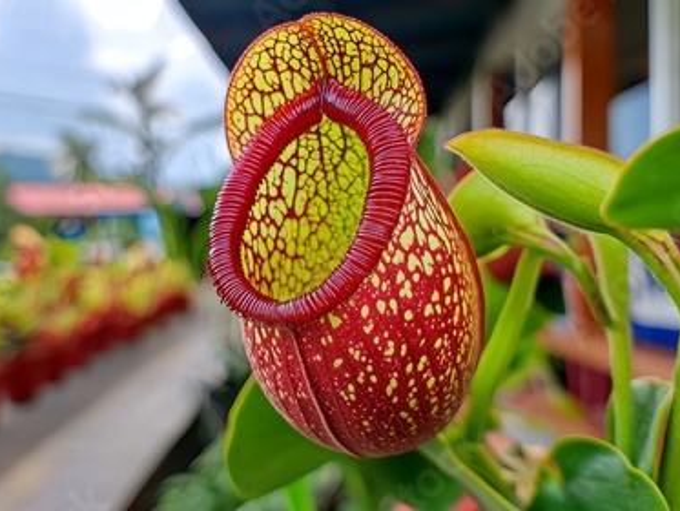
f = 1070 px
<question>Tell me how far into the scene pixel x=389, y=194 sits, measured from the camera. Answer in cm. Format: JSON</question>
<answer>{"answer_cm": 31.0}</answer>
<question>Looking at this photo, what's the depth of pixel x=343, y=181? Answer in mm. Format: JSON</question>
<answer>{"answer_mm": 367}</answer>
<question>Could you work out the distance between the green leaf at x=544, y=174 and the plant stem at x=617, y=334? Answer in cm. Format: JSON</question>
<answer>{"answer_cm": 9.9}</answer>
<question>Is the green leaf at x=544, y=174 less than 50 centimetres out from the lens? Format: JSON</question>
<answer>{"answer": true}</answer>
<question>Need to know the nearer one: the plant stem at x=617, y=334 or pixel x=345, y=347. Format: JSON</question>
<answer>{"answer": "pixel x=345, y=347"}</answer>
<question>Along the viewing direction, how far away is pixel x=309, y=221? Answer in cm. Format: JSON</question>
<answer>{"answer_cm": 36.1}</answer>
